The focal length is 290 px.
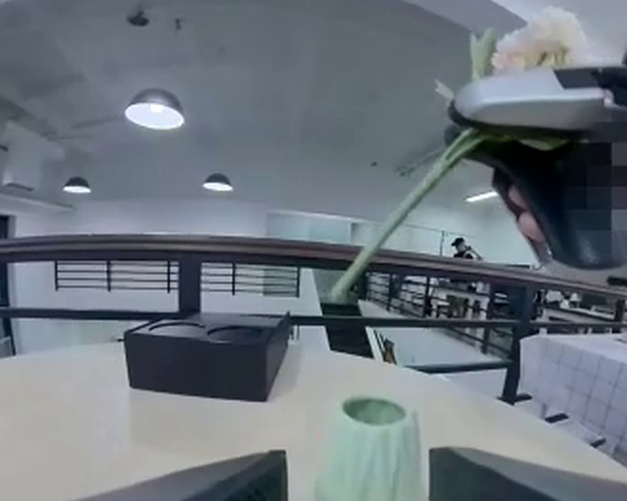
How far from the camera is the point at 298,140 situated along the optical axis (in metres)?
5.14

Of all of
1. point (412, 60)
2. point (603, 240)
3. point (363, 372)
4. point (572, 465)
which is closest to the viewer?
point (603, 240)

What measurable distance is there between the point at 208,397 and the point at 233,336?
0.311 ft

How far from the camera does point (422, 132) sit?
455.4cm

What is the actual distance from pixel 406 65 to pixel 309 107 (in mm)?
1578

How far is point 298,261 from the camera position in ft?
2.77

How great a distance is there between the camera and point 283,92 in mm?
4031

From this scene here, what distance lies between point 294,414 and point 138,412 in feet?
0.68

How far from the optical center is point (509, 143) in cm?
14.5

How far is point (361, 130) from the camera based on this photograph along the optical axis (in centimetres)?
477.4

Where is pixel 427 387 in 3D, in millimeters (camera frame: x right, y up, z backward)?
(193, -231, -423)

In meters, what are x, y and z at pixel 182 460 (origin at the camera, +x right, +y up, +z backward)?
(-0.140, -0.198, -0.230)

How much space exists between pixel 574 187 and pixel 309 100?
15.025 ft

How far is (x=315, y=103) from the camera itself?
13.856 feet

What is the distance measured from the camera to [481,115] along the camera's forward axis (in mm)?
128

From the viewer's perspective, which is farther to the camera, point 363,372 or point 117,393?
point 363,372

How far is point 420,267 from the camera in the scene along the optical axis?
0.87 meters

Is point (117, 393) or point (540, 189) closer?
point (540, 189)

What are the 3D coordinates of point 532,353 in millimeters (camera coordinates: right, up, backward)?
(783, -340, -797)

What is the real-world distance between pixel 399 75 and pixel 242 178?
3115 mm

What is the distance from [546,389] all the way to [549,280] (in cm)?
45.7

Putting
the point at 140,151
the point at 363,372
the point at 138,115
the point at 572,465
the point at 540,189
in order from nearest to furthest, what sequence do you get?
the point at 540,189 → the point at 572,465 → the point at 363,372 → the point at 138,115 → the point at 140,151

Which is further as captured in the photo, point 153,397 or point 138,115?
point 138,115
